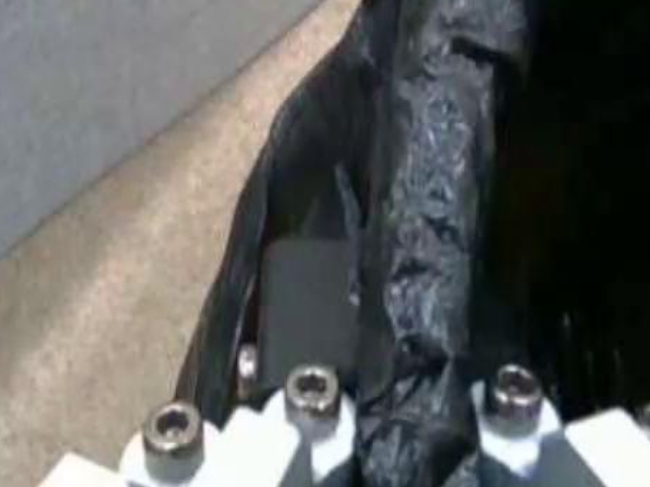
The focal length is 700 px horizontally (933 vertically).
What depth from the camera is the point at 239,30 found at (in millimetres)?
582

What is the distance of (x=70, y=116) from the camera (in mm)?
484

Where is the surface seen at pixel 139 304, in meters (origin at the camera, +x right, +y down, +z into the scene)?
(-0.133, 0.033, 0.498)

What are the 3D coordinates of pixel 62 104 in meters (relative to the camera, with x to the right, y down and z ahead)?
(-0.181, -0.072, 0.472)

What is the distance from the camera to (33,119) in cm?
45.9

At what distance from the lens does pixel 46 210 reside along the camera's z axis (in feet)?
1.682

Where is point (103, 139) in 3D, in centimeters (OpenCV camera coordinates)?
(-16.7, -6.0, 52.0)

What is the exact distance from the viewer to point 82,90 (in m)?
0.480

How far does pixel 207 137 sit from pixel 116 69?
9.9 cm

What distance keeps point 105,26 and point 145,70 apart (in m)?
0.053

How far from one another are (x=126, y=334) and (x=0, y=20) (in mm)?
176

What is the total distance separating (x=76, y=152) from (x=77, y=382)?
128 mm

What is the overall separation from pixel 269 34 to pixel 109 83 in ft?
0.559

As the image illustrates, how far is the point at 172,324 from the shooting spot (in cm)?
49.1

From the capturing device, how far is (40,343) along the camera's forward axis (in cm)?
47.7

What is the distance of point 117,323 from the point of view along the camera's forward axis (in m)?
0.489

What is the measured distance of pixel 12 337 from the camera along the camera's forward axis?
477 millimetres
